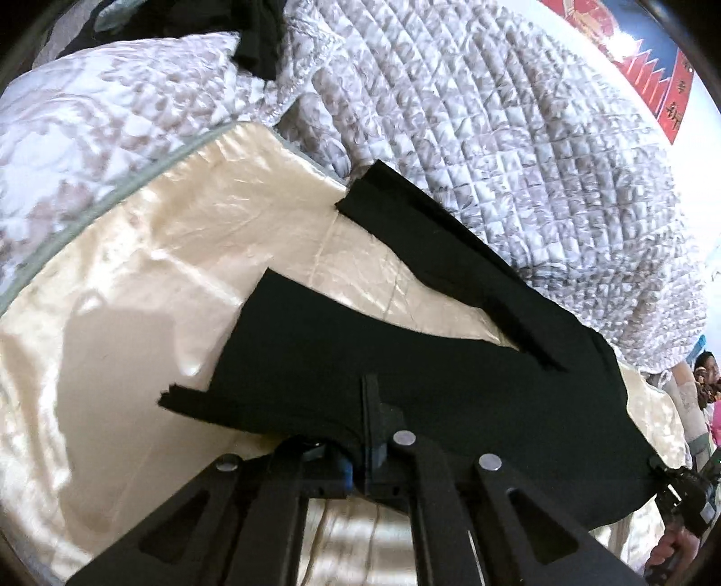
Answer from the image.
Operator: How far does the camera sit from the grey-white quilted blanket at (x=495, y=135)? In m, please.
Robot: 0.321 m.
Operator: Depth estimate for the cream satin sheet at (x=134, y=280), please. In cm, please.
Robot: 14.9 cm.
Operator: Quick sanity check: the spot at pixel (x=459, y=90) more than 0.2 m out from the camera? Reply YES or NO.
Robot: YES.
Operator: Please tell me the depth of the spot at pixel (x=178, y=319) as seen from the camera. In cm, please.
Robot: 15.5 cm.
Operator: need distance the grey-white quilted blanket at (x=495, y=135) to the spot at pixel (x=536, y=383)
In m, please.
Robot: 0.352 m.
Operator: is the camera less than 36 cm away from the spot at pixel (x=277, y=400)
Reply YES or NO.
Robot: YES.
